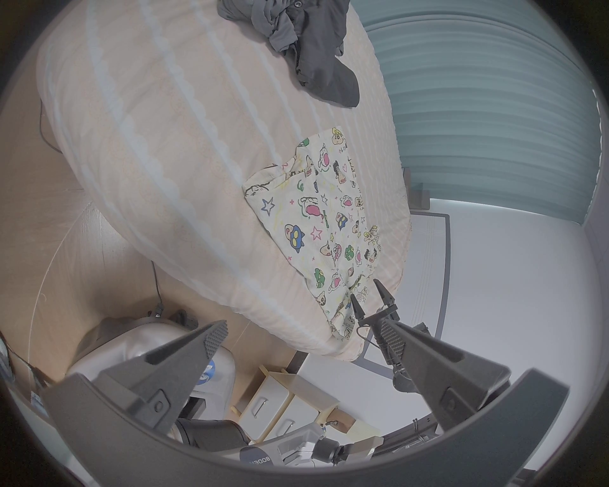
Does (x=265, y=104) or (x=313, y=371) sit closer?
(x=265, y=104)

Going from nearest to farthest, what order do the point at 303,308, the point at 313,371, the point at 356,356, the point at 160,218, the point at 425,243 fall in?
the point at 160,218
the point at 303,308
the point at 356,356
the point at 313,371
the point at 425,243

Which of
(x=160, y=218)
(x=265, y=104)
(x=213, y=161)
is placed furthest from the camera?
(x=265, y=104)

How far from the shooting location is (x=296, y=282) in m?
0.311

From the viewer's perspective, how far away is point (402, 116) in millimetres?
1094

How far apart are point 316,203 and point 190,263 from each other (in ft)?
0.709

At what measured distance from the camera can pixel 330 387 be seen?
33.23 inches

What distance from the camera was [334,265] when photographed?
38.3cm

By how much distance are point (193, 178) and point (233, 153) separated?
0.060 metres

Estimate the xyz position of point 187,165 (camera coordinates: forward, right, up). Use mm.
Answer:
(143, -125, 84)

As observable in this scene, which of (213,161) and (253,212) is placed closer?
(213,161)

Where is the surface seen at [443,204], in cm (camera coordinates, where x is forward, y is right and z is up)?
(140.3, 150.0, 42.3)

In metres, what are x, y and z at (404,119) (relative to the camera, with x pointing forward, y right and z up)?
(1.104, 0.902, 1.120)

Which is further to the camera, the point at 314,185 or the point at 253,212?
the point at 314,185

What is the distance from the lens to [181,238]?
0.161 meters

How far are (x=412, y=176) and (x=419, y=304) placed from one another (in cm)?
133.5

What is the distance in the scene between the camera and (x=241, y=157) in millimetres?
191

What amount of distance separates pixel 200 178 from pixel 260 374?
45.07 inches

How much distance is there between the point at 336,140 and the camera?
1.156 ft

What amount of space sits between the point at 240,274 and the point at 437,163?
192.6cm

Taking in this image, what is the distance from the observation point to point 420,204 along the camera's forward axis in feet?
4.654

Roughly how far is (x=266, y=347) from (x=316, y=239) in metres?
0.880

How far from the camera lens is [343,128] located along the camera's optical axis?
381mm
